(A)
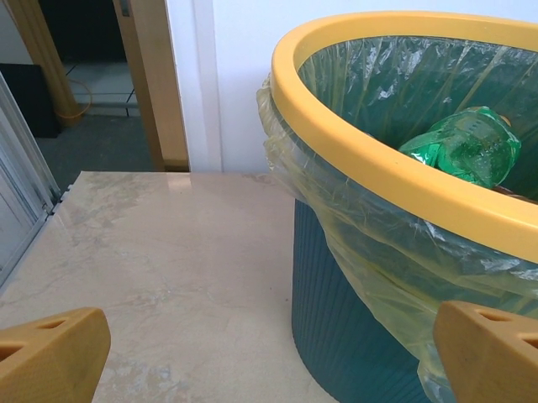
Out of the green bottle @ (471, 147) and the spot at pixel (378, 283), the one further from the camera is the green bottle @ (471, 147).
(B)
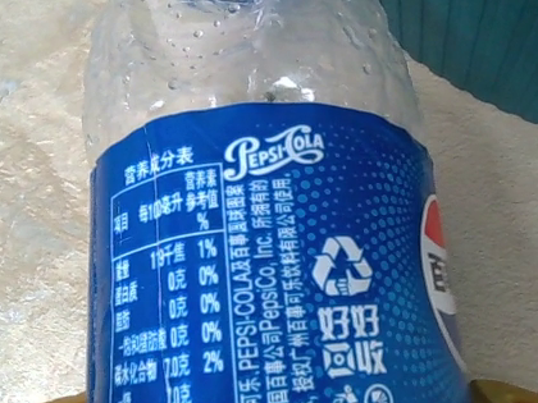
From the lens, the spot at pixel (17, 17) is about one hundred fifty millimetres away.
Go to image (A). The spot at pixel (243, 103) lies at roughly five hundred forty-five millimetres from the camera.
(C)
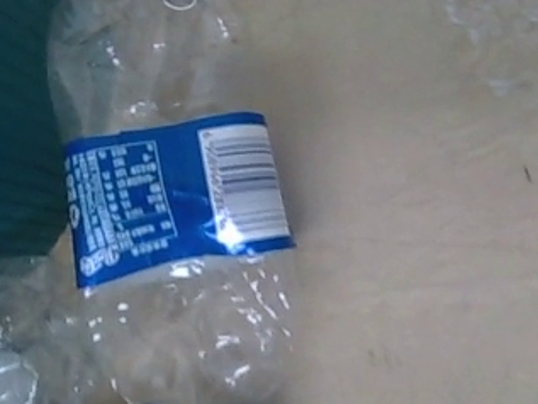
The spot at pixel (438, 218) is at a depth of two hundred five millimetres.
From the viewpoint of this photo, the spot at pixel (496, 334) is one hundred ninety-four millimetres away.
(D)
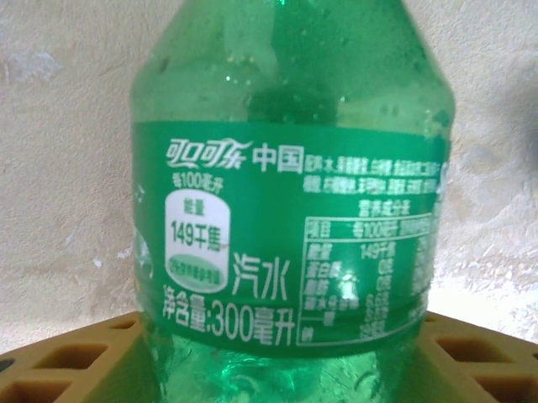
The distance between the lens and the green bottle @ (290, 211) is fifty-five millimetres.
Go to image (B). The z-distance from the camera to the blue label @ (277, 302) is fifty-eight millimetres.
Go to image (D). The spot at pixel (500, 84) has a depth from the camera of ninety-eight millimetres.
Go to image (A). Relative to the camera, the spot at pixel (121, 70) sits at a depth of two thousand six hundred twenty-three millimetres.
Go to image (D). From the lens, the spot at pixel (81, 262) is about one hundred seven millimetres away.
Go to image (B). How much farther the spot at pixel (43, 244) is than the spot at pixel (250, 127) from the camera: sixty-four millimetres.
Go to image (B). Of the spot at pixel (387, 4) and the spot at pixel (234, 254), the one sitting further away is the spot at pixel (387, 4).
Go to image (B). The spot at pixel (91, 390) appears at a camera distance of sixty-eight millimetres.
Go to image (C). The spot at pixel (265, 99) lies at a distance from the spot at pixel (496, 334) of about one hundred nine millimetres.
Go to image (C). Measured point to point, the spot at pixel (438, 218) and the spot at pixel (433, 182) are eleven millimetres apart.
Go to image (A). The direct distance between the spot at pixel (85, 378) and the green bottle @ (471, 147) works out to two hundred twenty-seven millimetres.
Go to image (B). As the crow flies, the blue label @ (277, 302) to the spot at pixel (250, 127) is twenty-two millimetres.
